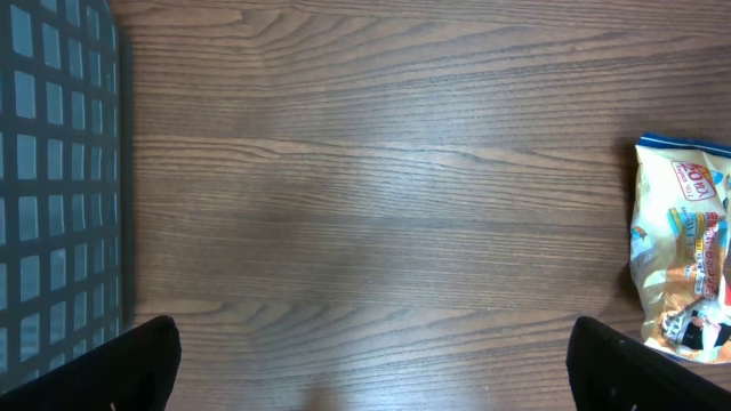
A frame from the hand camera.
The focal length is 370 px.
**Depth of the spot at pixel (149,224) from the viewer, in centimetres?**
36.0 centimetres

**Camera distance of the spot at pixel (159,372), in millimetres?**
88 millimetres

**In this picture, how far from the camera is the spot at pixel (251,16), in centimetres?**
35.3 centimetres

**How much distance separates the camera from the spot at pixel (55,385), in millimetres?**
63 millimetres

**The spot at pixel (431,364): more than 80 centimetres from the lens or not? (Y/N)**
N

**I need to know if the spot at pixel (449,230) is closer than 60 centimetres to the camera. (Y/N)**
Y

